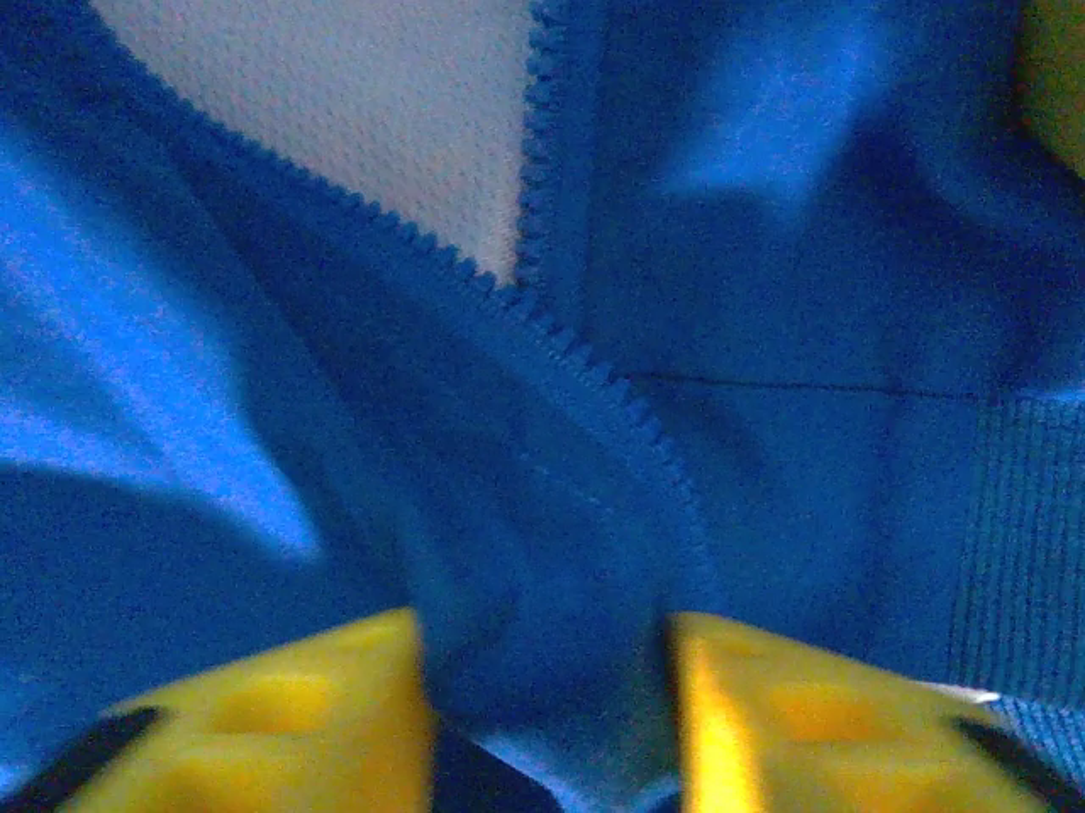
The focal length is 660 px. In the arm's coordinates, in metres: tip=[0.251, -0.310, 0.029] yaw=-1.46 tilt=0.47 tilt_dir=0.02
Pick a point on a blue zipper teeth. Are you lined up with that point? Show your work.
Blue zipper teeth: pixel (514, 305)
Going straight down, the gripper lands at: (551, 647)
Offset right in the picture ≈ -0.005 m
Offset up in the picture ≈ 0.048 m
Picture right, in the arm's axes = (cos(yaw), sin(yaw)) = (cos(-1.46), sin(-1.46)) = (0.111, -0.994)
Picture up, in the arm's axes = (-sin(yaw), cos(yaw)) = (0.994, 0.111)
Move = offset right · picture right + offset up · picture up = -0.005 · (0.111, -0.994) + 0.048 · (0.994, 0.111) = (0.047, 0.010) m
Target = tip + move = (0.251, -0.310) + (0.047, 0.010) = (0.298, -0.300) m
Length of the move = √(0.047² + 0.010²) = 0.048 m
Lined up (within 0.02 m)? 0.048 ≥ 0.02, so no
